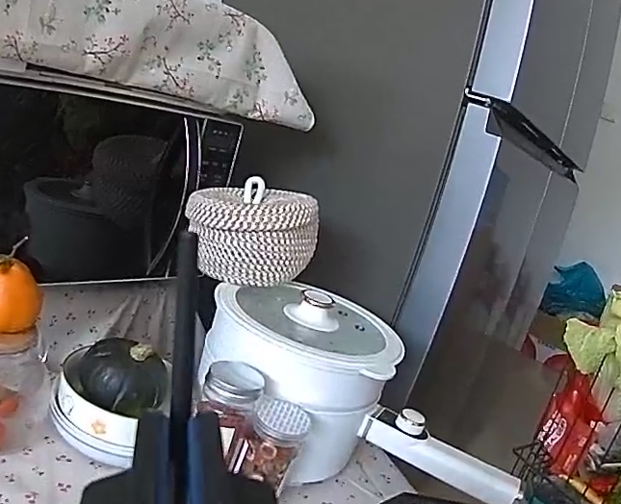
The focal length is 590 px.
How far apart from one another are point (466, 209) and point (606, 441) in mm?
377

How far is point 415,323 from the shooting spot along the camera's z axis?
2.918 ft

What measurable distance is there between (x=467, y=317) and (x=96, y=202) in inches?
25.05

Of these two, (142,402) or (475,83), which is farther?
(475,83)

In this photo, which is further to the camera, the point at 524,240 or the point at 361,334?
the point at 524,240

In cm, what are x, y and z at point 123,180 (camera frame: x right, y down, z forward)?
(-23.2, -9.2, 71.5)

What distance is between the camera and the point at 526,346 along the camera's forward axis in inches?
109.35

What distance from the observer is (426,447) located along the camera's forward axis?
639 mm

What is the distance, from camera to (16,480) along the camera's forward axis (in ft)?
1.608

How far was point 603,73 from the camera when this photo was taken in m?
1.325

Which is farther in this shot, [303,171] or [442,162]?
[303,171]

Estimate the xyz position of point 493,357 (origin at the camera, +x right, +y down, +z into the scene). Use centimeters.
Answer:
(43.4, 23.5, 132.3)

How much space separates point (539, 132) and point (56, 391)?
0.868 metres

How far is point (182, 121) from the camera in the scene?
2.450 ft

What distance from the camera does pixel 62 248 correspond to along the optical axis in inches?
26.69

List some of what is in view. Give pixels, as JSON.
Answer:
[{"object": "black chopstick", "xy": [173, 444]}]

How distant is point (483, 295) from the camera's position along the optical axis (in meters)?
1.024

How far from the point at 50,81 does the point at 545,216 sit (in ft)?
3.403
